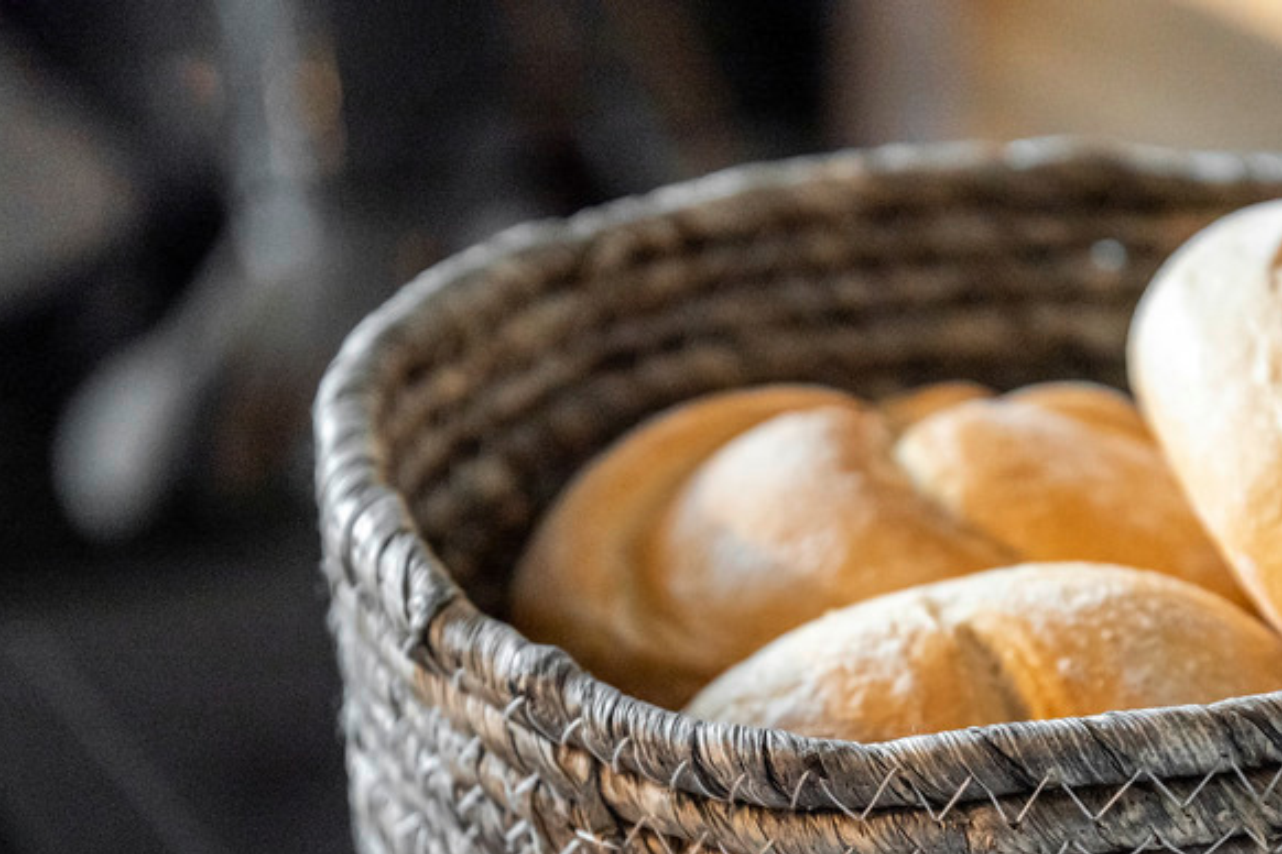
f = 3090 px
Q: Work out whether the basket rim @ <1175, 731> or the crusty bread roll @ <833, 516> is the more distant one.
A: The crusty bread roll
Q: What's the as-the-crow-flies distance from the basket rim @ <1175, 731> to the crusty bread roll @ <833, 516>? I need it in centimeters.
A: About 13.0 centimeters
